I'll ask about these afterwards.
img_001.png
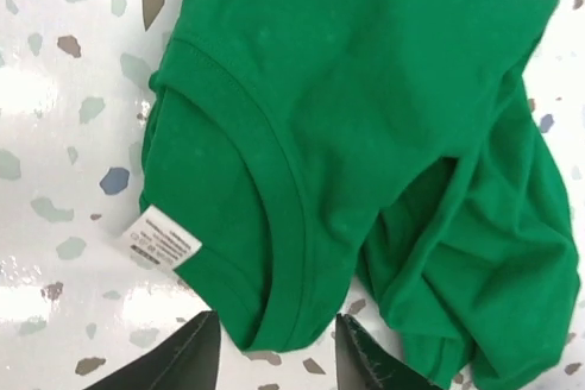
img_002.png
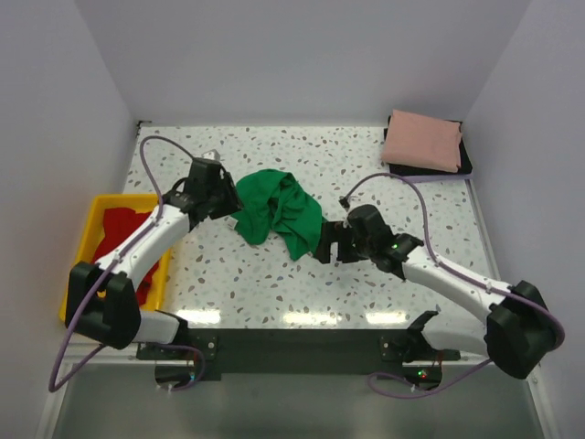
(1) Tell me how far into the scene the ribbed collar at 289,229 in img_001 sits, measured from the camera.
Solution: 0.241m.
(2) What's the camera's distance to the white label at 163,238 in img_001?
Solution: 0.229m.
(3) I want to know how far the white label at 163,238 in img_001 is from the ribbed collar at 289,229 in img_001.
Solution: 0.063m.
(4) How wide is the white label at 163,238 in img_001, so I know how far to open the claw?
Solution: 0.031m.
